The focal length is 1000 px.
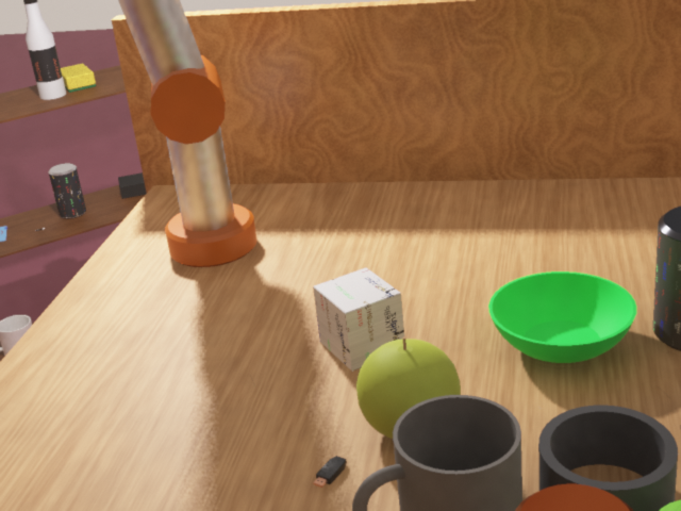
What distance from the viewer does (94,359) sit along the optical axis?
3.063ft

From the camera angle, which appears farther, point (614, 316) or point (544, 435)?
point (614, 316)

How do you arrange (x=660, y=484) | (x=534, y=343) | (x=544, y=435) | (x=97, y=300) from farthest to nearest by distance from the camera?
(x=97, y=300), (x=534, y=343), (x=544, y=435), (x=660, y=484)

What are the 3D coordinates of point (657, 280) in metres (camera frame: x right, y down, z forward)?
(0.269, 0.021, 0.847)

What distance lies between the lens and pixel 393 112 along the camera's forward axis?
3.917ft

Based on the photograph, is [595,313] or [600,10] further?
[600,10]

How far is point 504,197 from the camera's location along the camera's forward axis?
116.3cm

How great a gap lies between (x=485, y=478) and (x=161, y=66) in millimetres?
563

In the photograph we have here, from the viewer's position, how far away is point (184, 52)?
0.99m

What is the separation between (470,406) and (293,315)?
12.31 inches

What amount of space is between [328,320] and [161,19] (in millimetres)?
343

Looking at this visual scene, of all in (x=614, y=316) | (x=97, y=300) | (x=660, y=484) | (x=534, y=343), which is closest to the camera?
(x=660, y=484)

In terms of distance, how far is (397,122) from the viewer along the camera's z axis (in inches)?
47.21

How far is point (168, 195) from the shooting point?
1.27 metres

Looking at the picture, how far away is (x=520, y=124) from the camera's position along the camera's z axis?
3.840ft

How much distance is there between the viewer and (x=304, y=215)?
1173 millimetres

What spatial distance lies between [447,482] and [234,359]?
33.2 cm

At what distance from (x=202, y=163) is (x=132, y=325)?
18.6cm

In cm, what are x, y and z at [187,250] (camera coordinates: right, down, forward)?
(-16.4, -0.5, 107.0)

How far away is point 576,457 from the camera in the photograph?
0.73 meters

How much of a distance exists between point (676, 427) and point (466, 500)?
8.73 inches

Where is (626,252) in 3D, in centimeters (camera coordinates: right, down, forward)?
(29.1, -0.3, 101.4)
